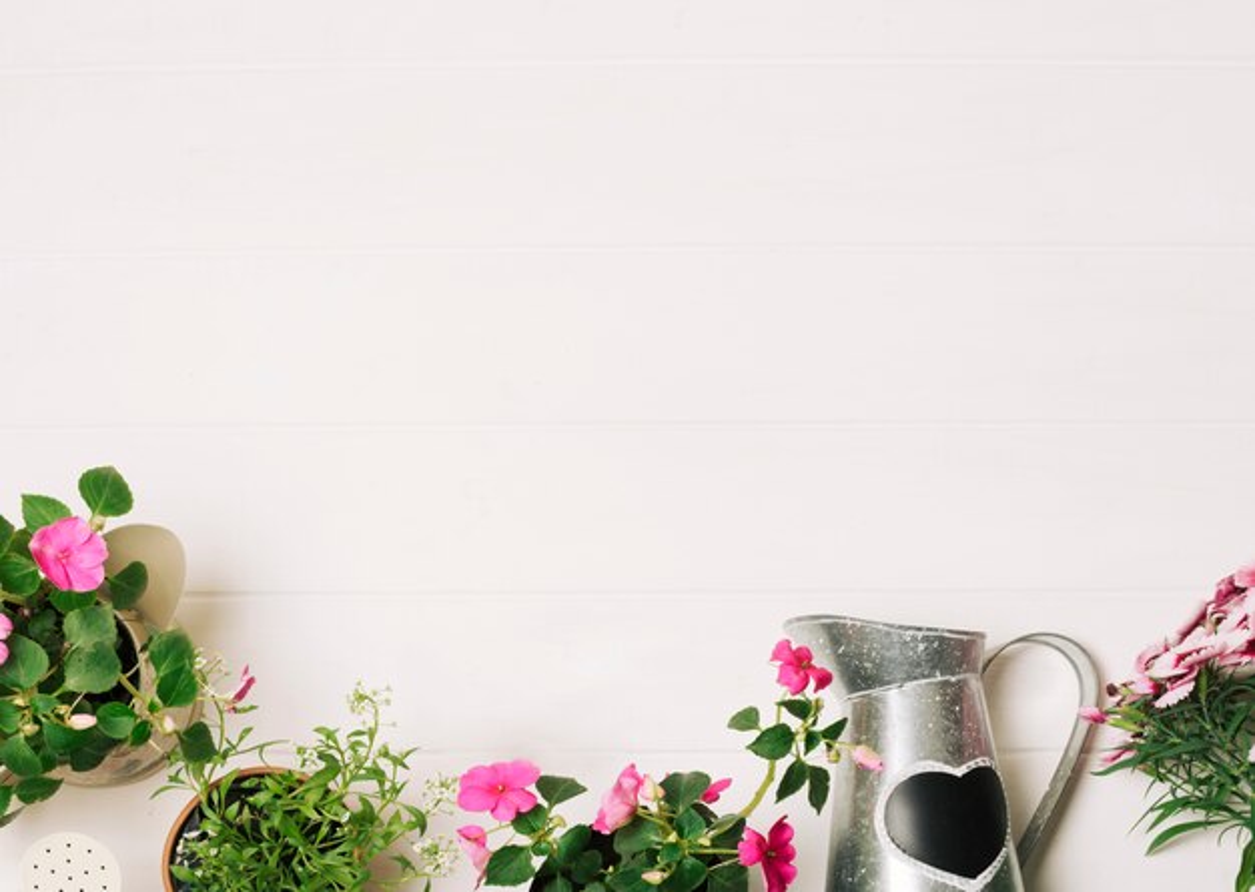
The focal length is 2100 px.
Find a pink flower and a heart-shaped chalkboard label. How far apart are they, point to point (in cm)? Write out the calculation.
Pink flower: at (500, 788), depth ≈ 103.9 cm
Heart-shaped chalkboard label: at (949, 818), depth ≈ 102.2 cm
Gap across the image ≈ 22.0 cm
Depth gap = 103.9 − 102.2 = 1.7 cm
Straight-line distance = √(gap across the image² + depth gap²) = √(22.0² + 1.7²) = 22.1 cm
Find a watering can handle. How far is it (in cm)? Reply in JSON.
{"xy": [1073, 742], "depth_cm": 110.6}
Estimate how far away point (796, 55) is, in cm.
117.6
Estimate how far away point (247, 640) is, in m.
1.147
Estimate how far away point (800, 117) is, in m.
1.174
